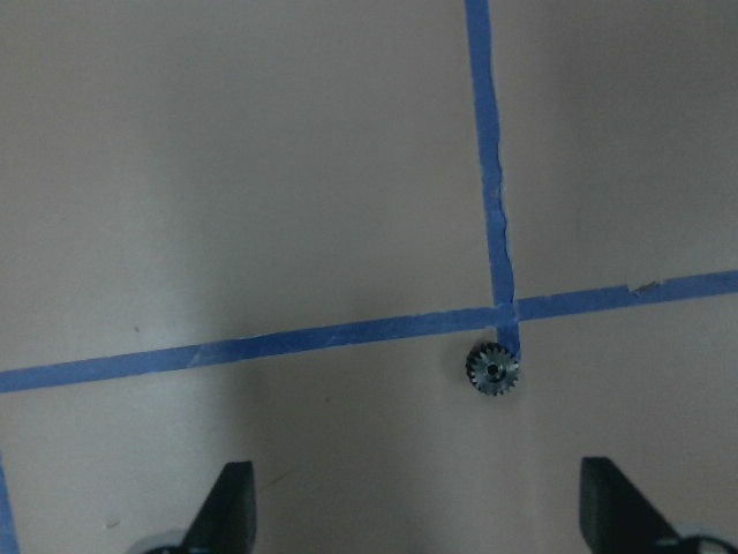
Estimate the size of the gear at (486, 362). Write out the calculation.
True size ≈ 2.3 cm
Edge pixels: (475, 348), (509, 389)
Size in the image = sqrt((509 - 475)^2 + (389 - 348)^2) = 53 px
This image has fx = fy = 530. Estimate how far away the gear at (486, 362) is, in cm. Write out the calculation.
Distance from the camera = focal length * true size / size in the image = 530 * 2.3 / 53 = 23.0 cm
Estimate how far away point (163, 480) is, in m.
0.246
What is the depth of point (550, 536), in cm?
24.7
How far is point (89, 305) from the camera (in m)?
0.238
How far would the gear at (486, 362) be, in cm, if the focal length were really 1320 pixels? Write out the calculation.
Distance from the camera = focal length * true size / size in the image = 1320 * 2.3 / 53 = 57.3 cm
